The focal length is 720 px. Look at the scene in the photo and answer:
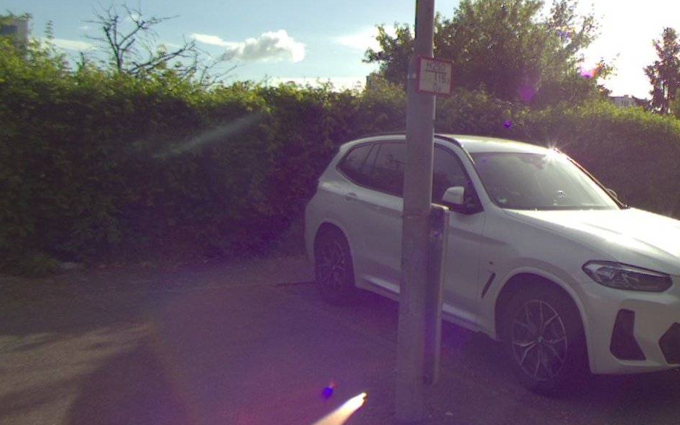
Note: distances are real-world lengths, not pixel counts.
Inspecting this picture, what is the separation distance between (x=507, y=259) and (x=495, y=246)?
7.0 inches

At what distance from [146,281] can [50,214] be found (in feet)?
4.38

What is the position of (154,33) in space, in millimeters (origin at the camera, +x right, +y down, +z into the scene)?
(-5122, -4840, 21146)

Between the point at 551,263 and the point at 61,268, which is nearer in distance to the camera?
the point at 551,263

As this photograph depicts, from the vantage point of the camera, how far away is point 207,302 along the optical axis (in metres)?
6.85

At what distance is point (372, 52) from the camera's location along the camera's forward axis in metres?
15.6

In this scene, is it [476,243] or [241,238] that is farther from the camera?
[241,238]

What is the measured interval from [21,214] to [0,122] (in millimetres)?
953

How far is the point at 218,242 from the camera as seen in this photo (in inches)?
360

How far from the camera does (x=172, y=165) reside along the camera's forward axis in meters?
8.84

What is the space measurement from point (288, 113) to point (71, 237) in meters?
2.98

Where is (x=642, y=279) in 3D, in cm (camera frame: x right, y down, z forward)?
(192, 42, 434)

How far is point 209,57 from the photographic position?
20874mm

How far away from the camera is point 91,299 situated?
689 cm

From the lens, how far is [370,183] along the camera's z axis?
266 inches

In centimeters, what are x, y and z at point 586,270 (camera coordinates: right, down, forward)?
(156, 35, 438)

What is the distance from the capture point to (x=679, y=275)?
13.8 ft

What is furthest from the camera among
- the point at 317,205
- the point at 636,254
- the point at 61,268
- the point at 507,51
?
the point at 507,51

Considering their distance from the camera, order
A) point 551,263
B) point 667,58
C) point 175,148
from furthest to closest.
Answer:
1. point 667,58
2. point 175,148
3. point 551,263

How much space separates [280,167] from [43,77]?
2840mm

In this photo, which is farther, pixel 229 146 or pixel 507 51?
pixel 507 51

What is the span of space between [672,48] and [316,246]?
61.5 metres

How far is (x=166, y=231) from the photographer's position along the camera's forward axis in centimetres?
895
